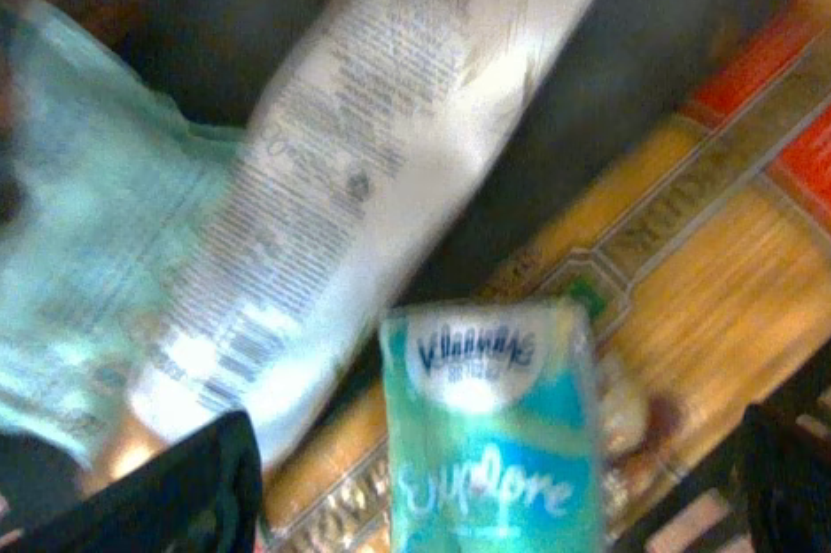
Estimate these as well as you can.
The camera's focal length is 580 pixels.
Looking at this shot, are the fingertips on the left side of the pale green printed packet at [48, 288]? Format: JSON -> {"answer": false}
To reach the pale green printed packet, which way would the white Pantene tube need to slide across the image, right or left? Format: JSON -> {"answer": "left"}
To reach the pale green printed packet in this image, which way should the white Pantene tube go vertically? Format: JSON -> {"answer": "down"}
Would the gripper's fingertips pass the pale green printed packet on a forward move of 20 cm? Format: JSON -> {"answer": true}
